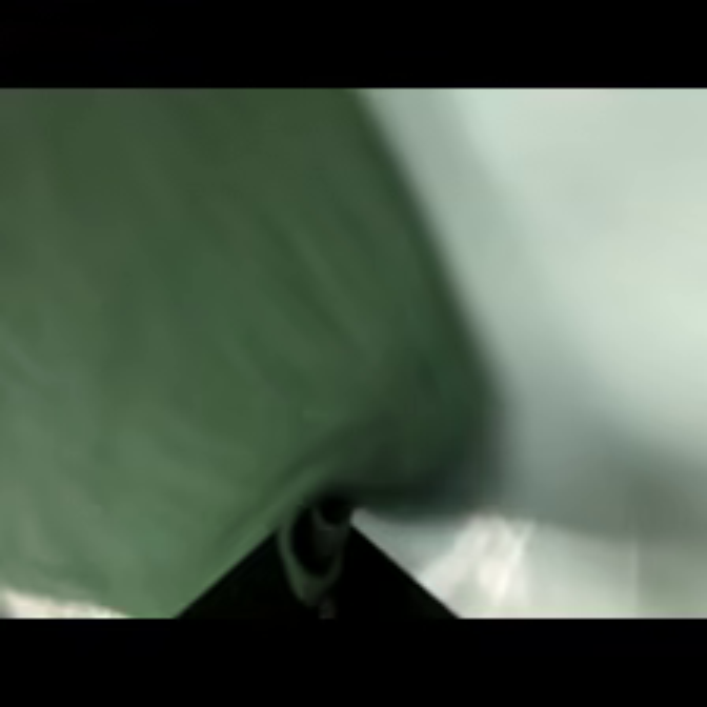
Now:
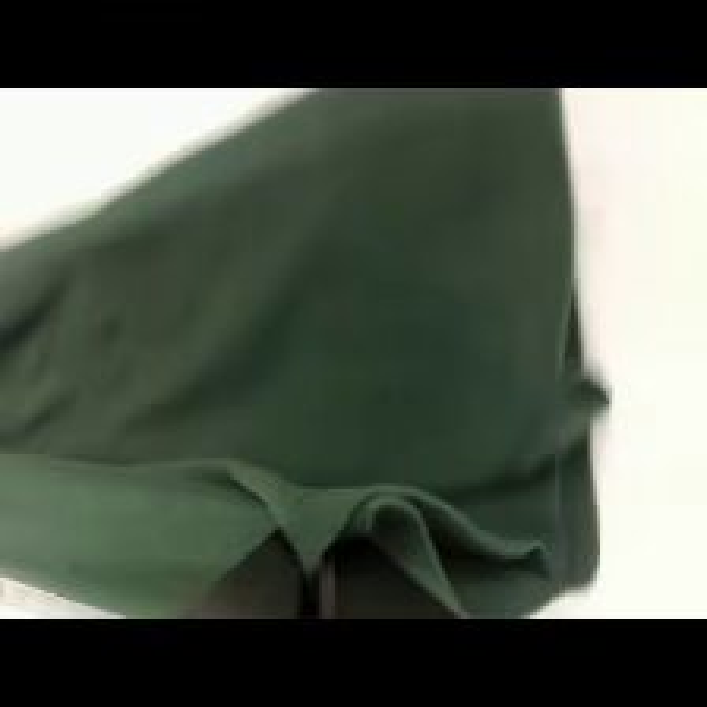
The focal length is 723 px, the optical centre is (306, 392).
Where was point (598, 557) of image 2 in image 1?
out of view
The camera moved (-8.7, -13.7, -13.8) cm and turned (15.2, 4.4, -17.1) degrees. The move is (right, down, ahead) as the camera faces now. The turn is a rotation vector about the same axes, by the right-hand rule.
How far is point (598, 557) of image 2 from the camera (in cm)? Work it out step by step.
Match in image 1: out of view, so can't triangulate
Estimated depth ≈ 23.7 cm
